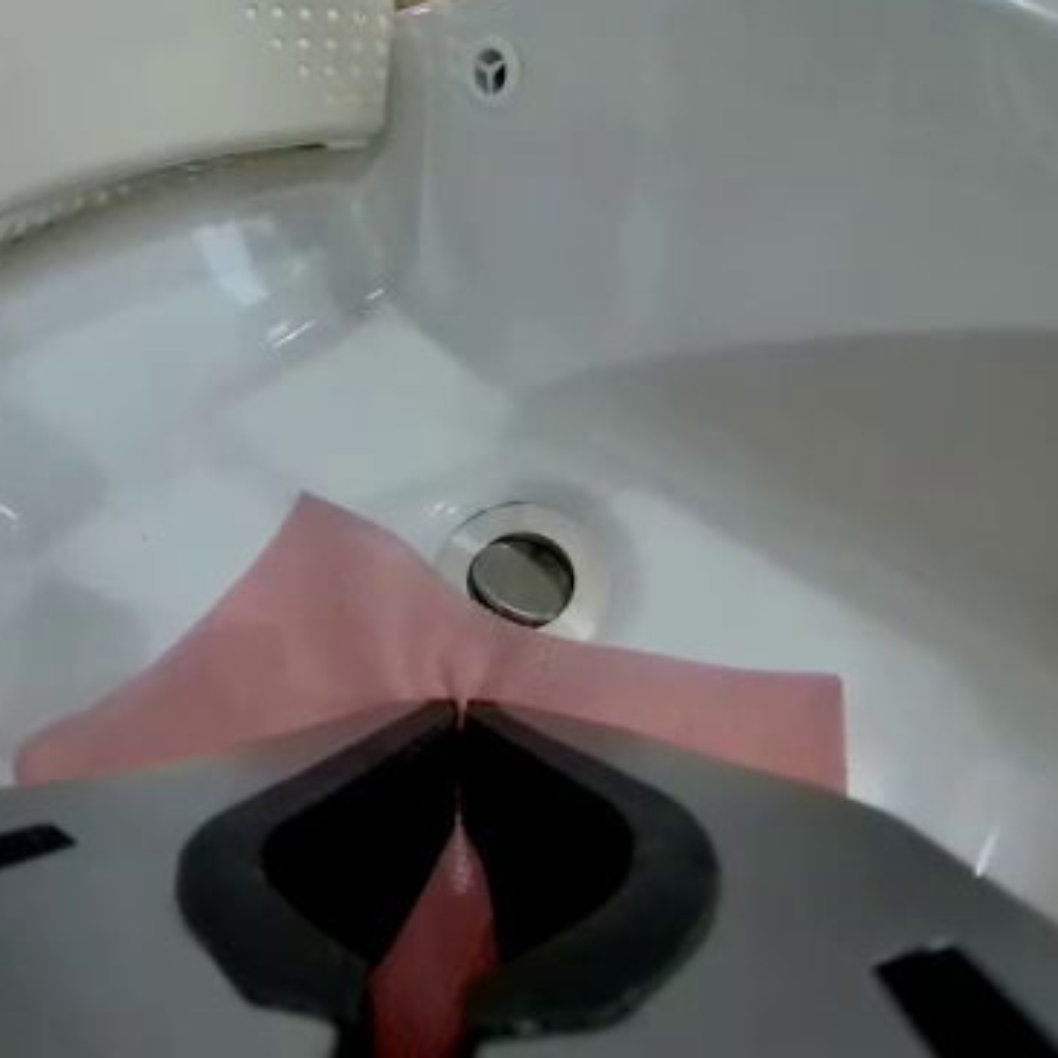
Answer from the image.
### Determine the physical width of the drain.
1. 0.034 metres
2. 0.147 metres
3. 0.055 metres
4. 0.090 metres
3.

### For this image, determine the depth of the drain.
1. 0.101 metres
2. 0.069 metres
3. 0.147 metres
3.

